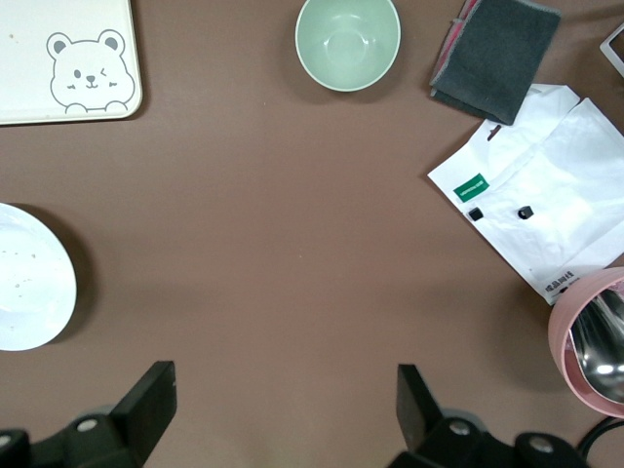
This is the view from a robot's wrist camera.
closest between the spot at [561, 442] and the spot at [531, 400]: The spot at [561, 442]
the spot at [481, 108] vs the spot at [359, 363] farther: The spot at [359, 363]
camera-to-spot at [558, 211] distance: 51.0 centimetres
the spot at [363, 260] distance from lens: 54.2 centimetres
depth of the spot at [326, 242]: 53.8 centimetres
